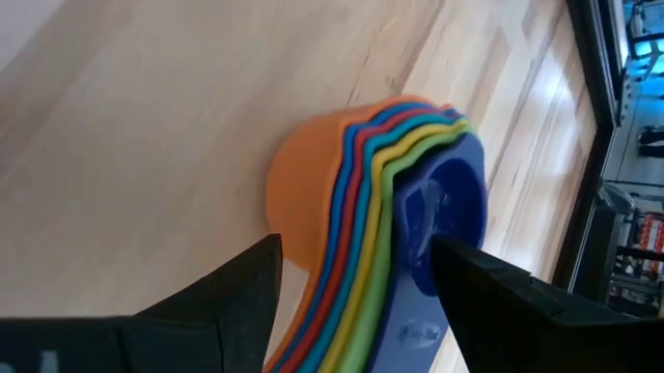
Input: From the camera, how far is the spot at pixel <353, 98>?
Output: approx. 175 millimeters
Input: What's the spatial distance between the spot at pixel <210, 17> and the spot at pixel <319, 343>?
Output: approx. 119 millimeters
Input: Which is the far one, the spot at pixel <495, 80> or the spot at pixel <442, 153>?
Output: the spot at pixel <495, 80>
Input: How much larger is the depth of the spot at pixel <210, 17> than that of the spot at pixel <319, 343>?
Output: approx. 28 millimeters
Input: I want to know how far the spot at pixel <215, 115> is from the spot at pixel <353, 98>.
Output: approx. 75 millimeters
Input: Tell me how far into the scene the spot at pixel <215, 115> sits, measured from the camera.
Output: approx. 130 millimeters
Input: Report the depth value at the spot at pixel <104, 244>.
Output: approx. 111 millimeters
